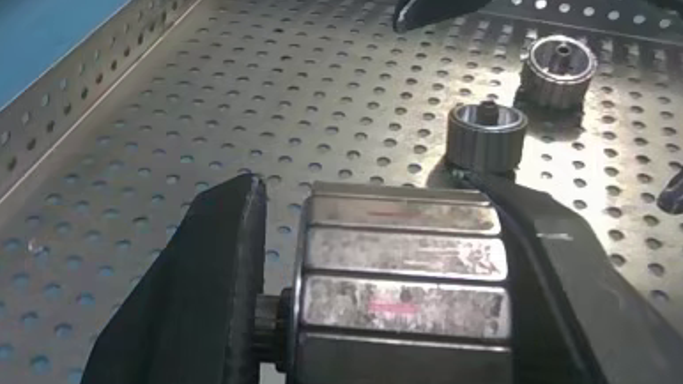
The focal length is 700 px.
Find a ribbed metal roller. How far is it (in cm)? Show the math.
Pixel: (400, 287)
Opposite edges: (289, 341), (510, 353)
Size in pixels = sqrt((510 - 289)^2 + (353 - 341)^2) = 221 px
Physical size ≈ 2.4 cm
Depth = focal length * physical size / size in pixels = 700 * 2.4 / 221 = 7.6 cm
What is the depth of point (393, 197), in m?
0.088
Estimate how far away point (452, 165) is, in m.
0.325
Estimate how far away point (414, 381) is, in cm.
7.3
